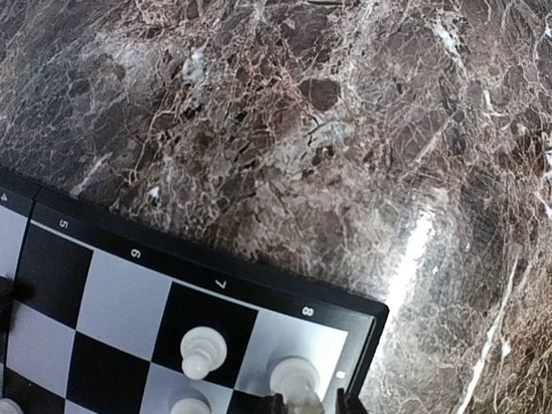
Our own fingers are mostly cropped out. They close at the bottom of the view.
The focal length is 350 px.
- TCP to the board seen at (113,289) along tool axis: 27 millimeters
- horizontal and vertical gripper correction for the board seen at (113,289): Left: 69 millimeters and up: 22 millimeters
